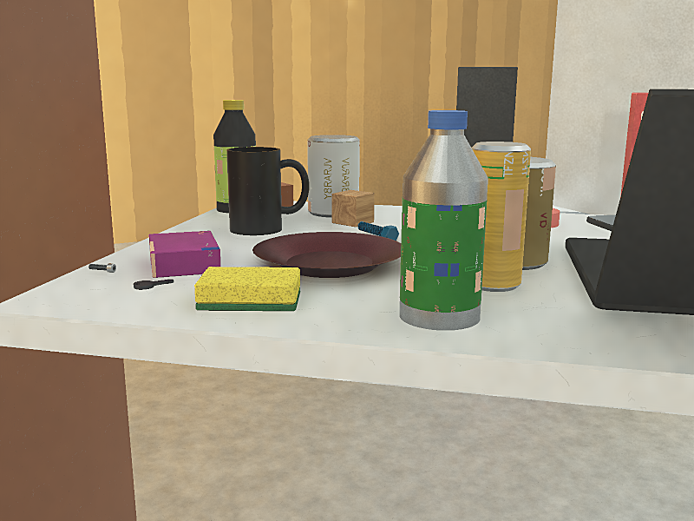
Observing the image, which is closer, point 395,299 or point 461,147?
point 461,147

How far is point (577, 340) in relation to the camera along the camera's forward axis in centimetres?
52.6

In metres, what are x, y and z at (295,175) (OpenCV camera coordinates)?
(-0.340, -0.557, 4.574)

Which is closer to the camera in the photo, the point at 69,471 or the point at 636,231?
the point at 636,231

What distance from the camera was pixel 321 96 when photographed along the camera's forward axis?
4527 millimetres

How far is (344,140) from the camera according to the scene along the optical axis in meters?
0.956

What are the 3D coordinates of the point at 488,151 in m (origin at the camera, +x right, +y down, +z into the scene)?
(0.125, -0.096, 0.613)

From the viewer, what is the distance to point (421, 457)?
1.839 m

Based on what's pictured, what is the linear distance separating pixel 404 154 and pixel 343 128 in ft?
1.708

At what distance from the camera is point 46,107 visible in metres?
1.016

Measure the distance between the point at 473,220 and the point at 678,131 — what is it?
0.499 feet

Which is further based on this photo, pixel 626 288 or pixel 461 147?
pixel 626 288

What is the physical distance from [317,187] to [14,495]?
0.622 metres

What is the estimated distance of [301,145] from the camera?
4.544 meters

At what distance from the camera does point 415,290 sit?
0.547 metres

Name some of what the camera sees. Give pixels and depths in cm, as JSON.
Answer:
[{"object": "mug", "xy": [259, 189], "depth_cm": 85.5}, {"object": "sponge", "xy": [248, 289], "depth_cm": 58.3}]

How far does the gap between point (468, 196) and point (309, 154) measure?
0.488m

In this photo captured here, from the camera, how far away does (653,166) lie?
476 mm
